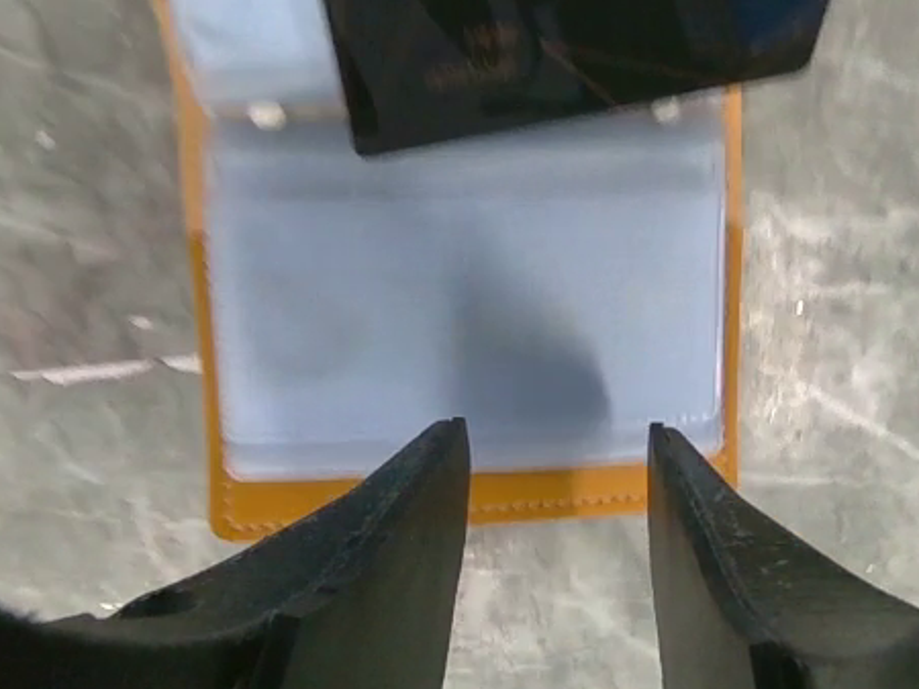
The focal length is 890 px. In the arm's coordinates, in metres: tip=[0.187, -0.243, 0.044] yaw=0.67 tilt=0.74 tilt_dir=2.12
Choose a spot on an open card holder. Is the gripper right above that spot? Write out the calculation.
Open card holder: at (466, 297)
Going straight down, the gripper lands at: (548, 412)
Gap right in the image ~ -0.015 m
Gap up in the image ~ 0.022 m
Image right, in the arm's axes = (cos(yaw), sin(yaw)) = (cos(0.67), sin(0.67)) = (0.784, 0.621)
Image up, in the arm's axes = (-sin(yaw), cos(yaw)) = (-0.621, 0.784)
Move = gap right * image right + gap up * image up = -0.015 * (0.784, 0.621) + 0.022 * (-0.621, 0.784) = (-0.025, 0.008) m
Target = tip + move = (0.187, -0.243) + (-0.025, 0.008) = (0.162, -0.235) m
Distance to move = sqrt((-0.025)**2 + 0.008**2) = 0.026 m
Lined up (within 0.02 m)? 0.026 >= 0.02, so no
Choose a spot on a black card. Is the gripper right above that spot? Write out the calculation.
Black card: at (425, 29)
Going straight down, the gripper lands at: (548, 412)
Gap right in the image ~ -0.021 m
Gap up in the image ~ 0.067 m
Image right, in the arm's axes = (cos(yaw), sin(yaw)) = (cos(0.67), sin(0.67)) = (0.784, 0.621)
Image up, in the arm's axes = (-sin(yaw), cos(yaw)) = (-0.621, 0.784)
Move = gap right * image right + gap up * image up = -0.021 * (0.784, 0.621) + 0.067 * (-0.621, 0.784) = (-0.058, 0.039) m
Target = tip + move = (0.187, -0.243) + (-0.058, 0.039) = (0.129, -0.204) m
Distance to move = sqrt((-0.058)**2 + 0.039**2) = 0.070 m
Lined up (within 0.02 m)? 0.070 >= 0.02, so no
